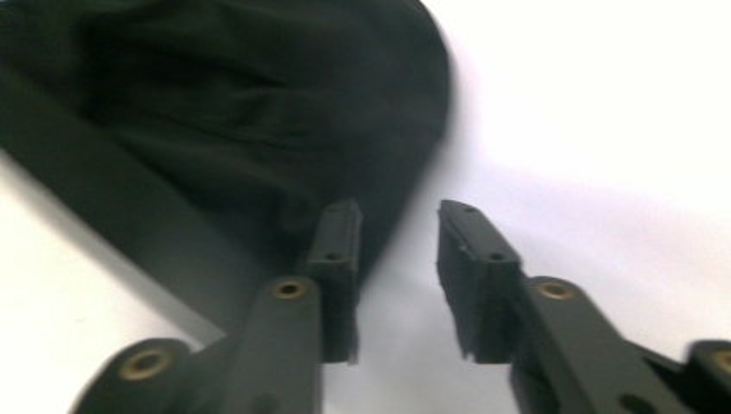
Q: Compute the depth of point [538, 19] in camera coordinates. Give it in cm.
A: around 22 cm
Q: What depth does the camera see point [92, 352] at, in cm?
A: around 13 cm
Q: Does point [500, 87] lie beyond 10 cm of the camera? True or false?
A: true
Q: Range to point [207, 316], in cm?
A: around 12 cm
